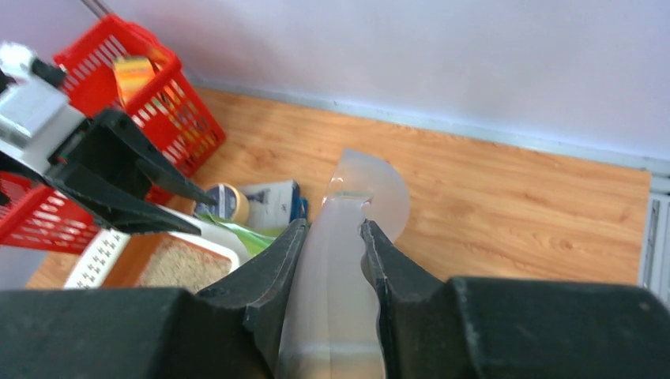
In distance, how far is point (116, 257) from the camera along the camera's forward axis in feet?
2.043

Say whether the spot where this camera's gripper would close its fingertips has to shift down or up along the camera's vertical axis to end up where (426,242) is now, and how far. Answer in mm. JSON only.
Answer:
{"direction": "down", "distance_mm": 73}

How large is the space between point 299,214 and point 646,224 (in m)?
0.545

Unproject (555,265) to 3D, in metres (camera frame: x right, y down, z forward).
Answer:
(0.333, 0.116, 0.499)

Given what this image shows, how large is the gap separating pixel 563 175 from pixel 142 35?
80.9cm

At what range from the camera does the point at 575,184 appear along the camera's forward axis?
540mm

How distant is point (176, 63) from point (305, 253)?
60.3cm

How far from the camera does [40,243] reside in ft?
1.966

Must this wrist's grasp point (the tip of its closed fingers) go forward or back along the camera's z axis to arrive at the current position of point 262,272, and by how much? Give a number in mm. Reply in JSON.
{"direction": "back", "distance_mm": 61}

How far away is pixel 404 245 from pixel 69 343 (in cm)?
57.1

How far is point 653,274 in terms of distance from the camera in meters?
0.471

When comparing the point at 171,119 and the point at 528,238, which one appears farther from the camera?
the point at 171,119

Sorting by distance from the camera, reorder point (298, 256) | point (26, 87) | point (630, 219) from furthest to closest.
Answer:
point (630, 219) > point (26, 87) > point (298, 256)

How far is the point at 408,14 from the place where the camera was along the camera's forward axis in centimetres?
49.7

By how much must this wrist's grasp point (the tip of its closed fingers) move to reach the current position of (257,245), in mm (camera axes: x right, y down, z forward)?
(-105, 70, 363)

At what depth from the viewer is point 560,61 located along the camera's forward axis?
0.458m

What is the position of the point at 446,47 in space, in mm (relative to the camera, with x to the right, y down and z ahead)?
(177, -215, 518)

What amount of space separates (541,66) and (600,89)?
0.085m

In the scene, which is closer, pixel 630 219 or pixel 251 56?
pixel 630 219

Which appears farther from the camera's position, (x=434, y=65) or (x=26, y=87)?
(x=434, y=65)

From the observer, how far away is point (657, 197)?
51.0 centimetres

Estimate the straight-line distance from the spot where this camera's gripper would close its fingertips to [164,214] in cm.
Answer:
22.1

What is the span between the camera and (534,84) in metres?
0.509

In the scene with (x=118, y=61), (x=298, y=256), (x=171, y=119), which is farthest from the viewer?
(x=118, y=61)

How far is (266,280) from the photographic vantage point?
0.083 meters

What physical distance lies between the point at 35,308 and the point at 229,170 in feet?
2.496

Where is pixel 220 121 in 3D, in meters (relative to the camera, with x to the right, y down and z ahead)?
(-0.276, -0.166, 0.845)
